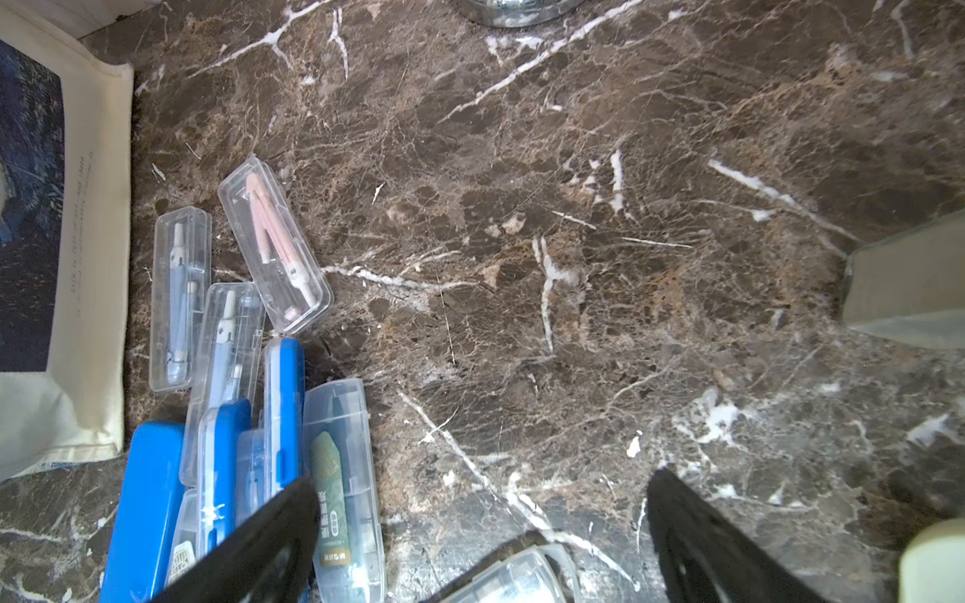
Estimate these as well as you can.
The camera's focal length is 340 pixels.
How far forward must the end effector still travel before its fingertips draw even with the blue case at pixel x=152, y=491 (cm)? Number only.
9.7
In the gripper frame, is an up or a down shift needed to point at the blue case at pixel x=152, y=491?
down
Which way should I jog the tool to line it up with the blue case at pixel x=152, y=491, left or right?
left
